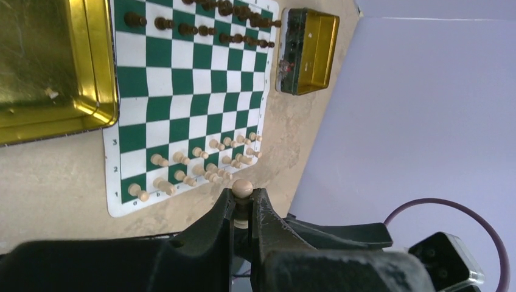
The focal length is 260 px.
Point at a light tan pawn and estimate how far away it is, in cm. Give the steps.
Pixel: (135, 191)
Edge pixels: (129, 186), (148, 199)
Span in the image = √((148 - 129)² + (199 - 186)²) = 23 px
True span ≈ 3.3 cm
Distance = focal length × true span / span in the image = 260 × 3.3 / 23 = 37.3 cm
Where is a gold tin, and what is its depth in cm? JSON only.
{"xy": [58, 83], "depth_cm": 25.7}
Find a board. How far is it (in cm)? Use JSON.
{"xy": [194, 80], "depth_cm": 39.2}
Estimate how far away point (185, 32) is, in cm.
34.7
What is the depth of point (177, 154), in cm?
40.5
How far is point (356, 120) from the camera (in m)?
0.857
